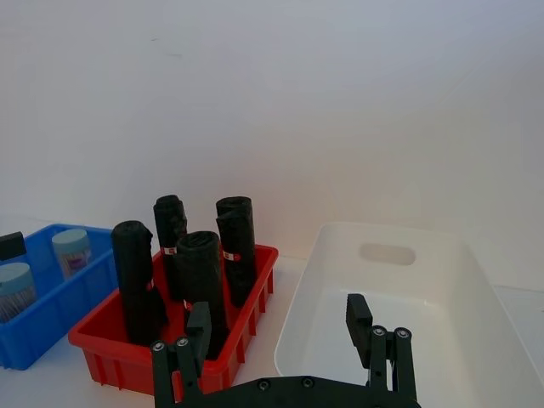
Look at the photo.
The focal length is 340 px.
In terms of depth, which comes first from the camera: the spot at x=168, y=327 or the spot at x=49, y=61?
The spot at x=168, y=327.
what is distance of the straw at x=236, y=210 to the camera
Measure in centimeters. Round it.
No straw visible.
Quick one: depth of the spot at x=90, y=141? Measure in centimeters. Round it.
Approx. 65 centimetres.
